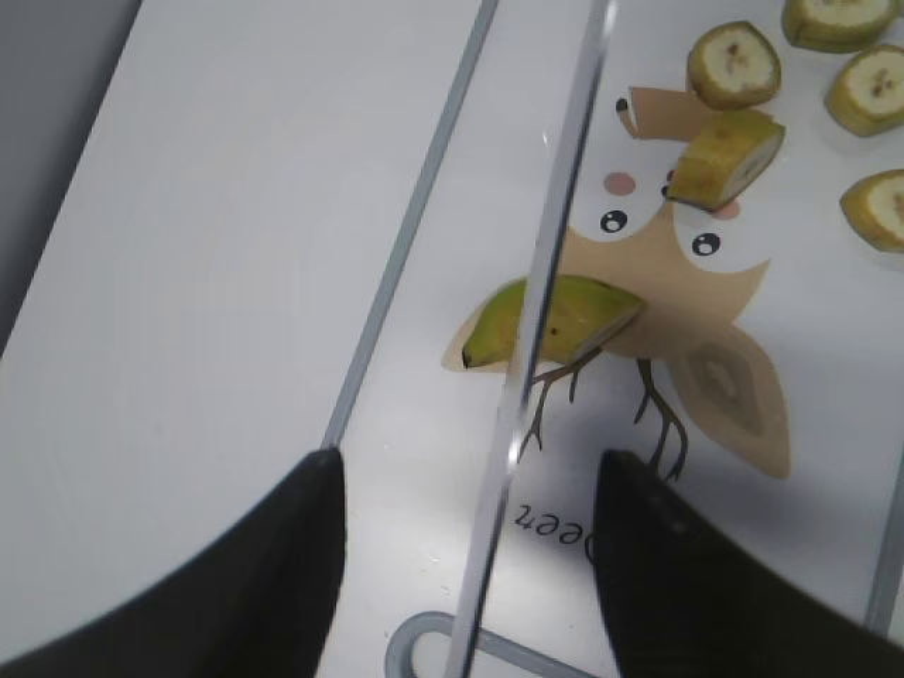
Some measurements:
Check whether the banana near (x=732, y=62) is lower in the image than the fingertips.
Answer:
No.
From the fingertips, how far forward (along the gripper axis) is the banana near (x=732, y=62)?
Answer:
Approx. 19.6 centimeters.
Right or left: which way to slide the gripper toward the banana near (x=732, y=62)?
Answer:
Right.
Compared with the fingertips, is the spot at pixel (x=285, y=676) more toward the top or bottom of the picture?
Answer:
Bottom.
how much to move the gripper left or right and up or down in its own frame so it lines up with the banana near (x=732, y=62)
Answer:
Right 10.7 centimeters; up 7.1 centimeters.
